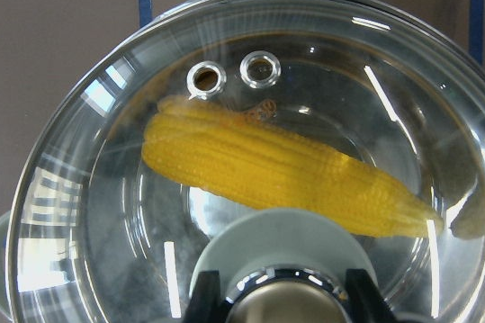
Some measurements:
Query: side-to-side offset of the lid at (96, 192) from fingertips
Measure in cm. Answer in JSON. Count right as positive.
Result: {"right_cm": -9.5}
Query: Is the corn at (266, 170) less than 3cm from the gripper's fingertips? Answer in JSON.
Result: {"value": false}
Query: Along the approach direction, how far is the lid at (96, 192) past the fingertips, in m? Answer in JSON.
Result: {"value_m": 0.068}
